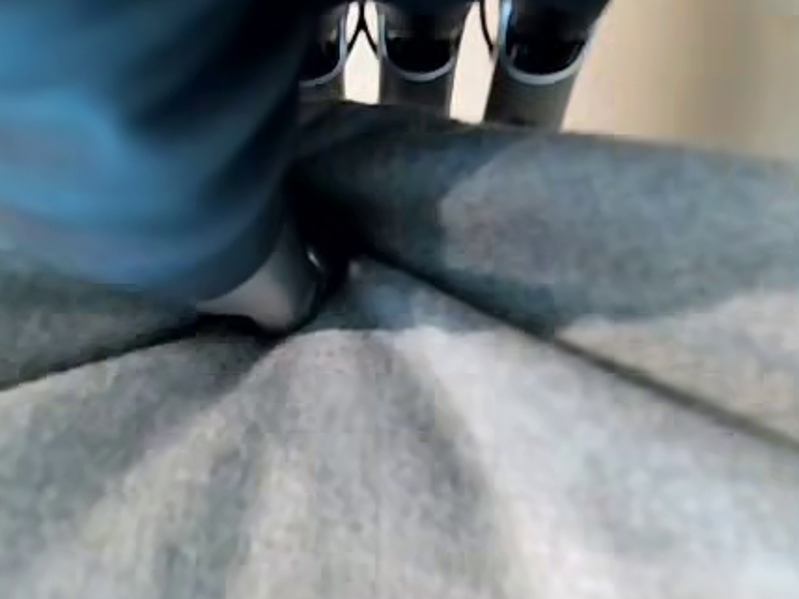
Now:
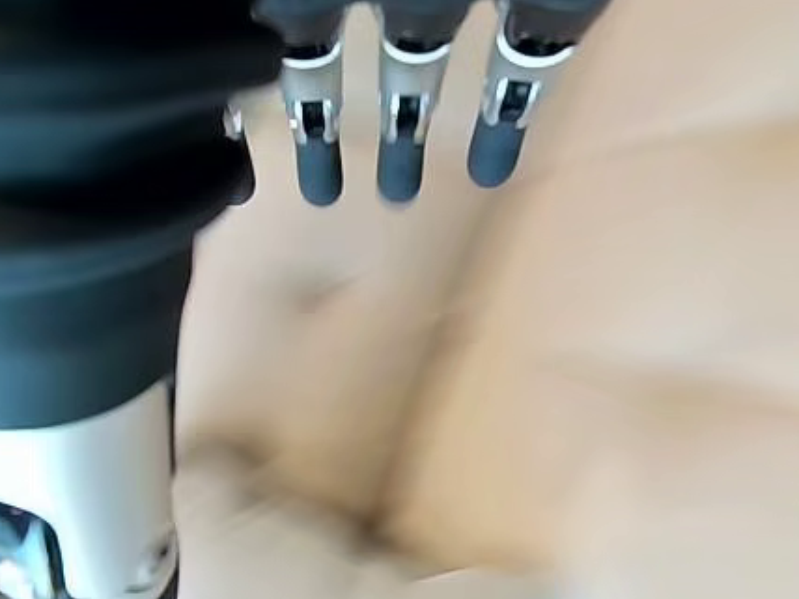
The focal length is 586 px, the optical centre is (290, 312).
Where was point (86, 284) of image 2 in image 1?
on the gripper
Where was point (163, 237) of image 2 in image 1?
on the gripper
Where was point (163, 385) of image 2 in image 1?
on the gripper
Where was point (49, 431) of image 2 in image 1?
moved
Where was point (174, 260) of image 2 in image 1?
on the gripper
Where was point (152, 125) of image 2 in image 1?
on the gripper
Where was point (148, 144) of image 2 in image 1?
on the gripper
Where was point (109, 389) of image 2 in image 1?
on the gripper
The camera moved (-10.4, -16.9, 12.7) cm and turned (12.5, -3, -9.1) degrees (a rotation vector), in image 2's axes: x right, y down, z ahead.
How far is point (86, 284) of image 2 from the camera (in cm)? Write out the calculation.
Match in image 1: it moves with the camera, so can't triangulate
Depth ≈ 6.9 cm
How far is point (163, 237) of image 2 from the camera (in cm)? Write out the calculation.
Match in image 1: it moves with the camera, so can't triangulate
Depth ≈ 6.9 cm
